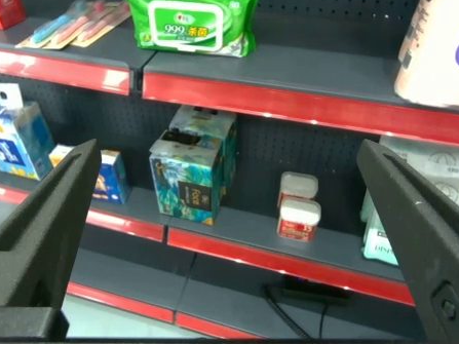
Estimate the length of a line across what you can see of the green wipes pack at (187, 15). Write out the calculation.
Real size ≈ 18.6 cm
Opposite edges: (131, 12), (251, 19)
Size in the image = √((251 - 131)² + (19 - 12)²) = 120 px
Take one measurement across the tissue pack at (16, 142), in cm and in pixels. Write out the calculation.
Real size ≈ 18.6 cm
Opposite edges: (1, 106), (31, 178)
Size in the image = √((31 - 1)² + (178 - 106)²) = 78 px
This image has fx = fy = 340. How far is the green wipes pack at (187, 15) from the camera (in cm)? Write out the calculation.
Distance from the camera = focal length · real size / size in the image = 340 · 18.6 / 120 = 52.7 cm
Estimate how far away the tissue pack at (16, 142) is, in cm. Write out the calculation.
Distance from the camera = focal length · real size / size in the image = 340 · 18.6 / 78 = 81.1 cm
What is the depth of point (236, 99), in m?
0.488
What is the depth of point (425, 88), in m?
0.426
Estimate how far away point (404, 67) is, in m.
0.446
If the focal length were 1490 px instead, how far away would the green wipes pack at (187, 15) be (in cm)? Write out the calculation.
Distance from the camera = focal length · real size / size in the image = 1490 · 18.6 / 120 = 231.0 cm
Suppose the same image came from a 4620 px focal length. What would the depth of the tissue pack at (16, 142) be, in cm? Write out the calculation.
Distance from the camera = focal length · real size / size in the image = 4620 · 18.6 / 78 = 1101.7 cm
